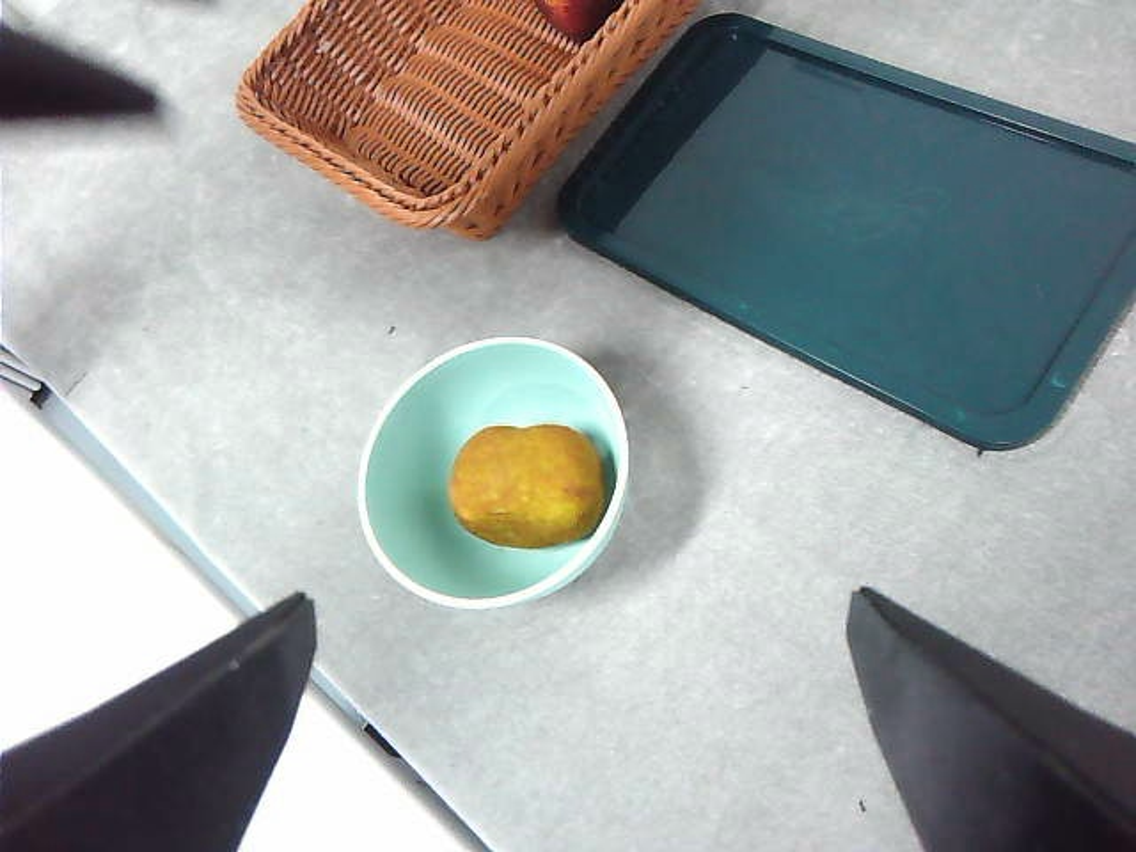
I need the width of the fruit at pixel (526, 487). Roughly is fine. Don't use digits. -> seven centimetres
